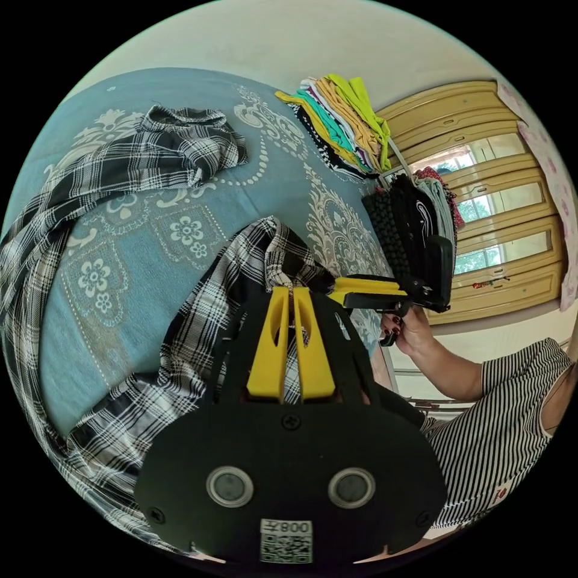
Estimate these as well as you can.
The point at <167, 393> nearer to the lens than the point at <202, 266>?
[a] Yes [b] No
a
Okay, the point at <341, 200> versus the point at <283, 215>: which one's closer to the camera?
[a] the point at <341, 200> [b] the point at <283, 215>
b
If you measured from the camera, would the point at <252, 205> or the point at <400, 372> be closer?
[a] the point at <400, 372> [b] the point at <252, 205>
b
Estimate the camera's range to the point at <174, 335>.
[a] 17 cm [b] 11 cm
a
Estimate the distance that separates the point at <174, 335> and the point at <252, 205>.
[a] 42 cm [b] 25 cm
b
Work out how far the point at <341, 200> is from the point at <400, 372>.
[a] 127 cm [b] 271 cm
b
